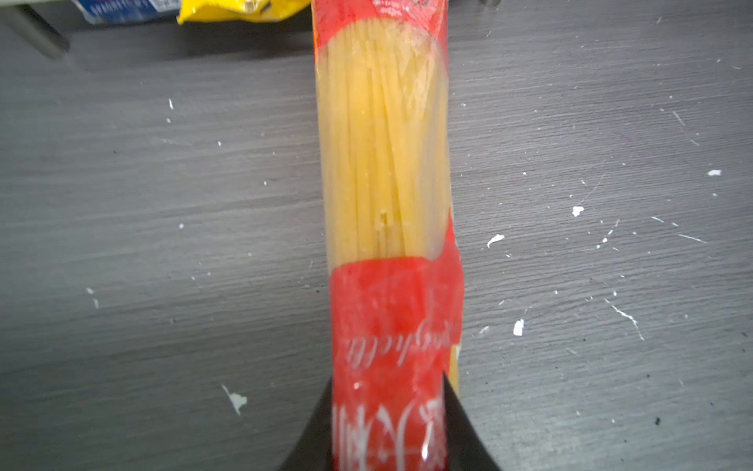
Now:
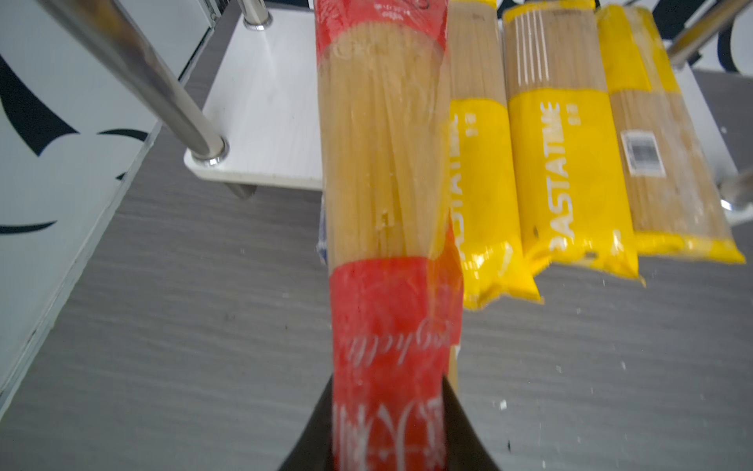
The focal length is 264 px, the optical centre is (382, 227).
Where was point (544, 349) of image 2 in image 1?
hidden
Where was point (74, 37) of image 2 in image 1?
out of view
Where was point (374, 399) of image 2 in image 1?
moved
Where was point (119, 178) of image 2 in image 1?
out of view
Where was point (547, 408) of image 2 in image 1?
hidden
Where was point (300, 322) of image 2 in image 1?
[114, 138]
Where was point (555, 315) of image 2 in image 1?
hidden
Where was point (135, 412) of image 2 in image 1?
out of view
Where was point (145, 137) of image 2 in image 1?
out of view
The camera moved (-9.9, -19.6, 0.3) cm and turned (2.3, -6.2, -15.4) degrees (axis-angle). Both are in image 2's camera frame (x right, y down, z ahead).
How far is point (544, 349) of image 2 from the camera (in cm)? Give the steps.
Same point in image 1: hidden, so can't triangulate
Estimated depth ≈ 24.3 cm
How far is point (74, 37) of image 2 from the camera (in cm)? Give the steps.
Same point in image 1: out of view, so can't triangulate
Estimated depth ≈ 13.2 cm
